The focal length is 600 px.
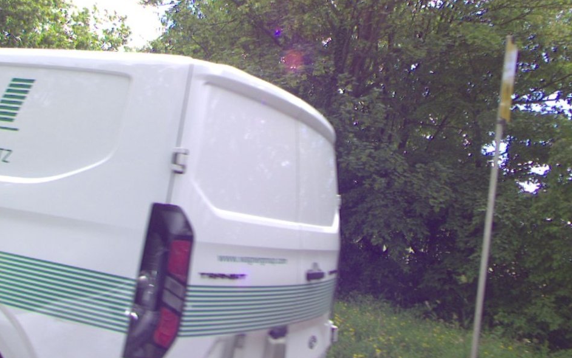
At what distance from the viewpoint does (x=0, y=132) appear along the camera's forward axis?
245 centimetres

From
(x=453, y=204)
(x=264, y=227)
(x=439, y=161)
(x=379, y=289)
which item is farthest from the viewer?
(x=439, y=161)

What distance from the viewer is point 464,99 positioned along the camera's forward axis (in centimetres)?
1260

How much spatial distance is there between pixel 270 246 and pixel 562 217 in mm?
7479

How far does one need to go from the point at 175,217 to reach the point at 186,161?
199 mm

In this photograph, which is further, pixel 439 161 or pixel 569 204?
pixel 439 161

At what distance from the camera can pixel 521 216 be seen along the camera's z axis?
932 cm

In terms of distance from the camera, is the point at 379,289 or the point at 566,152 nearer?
the point at 566,152

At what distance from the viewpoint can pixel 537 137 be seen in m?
10.4

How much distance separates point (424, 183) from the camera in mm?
10926

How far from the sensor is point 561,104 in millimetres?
14562

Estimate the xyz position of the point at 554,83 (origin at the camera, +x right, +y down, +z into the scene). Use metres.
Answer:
(5.74, -1.97, 13.36)

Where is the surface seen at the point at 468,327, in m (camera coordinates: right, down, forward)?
(3.00, 2.38, 10.17)

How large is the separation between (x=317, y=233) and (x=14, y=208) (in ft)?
4.56

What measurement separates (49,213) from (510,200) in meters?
8.72

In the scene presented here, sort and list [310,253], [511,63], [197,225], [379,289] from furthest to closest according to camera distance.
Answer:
1. [379,289]
2. [511,63]
3. [310,253]
4. [197,225]

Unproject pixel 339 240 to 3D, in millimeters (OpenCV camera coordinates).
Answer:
(283, 326, 3305)

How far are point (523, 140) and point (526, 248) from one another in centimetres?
226

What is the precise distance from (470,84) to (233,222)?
1156 cm

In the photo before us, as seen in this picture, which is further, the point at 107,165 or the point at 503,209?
the point at 503,209

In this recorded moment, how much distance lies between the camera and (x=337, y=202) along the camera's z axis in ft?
11.4

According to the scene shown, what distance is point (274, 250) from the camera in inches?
97.7

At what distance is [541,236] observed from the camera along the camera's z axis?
9033 mm
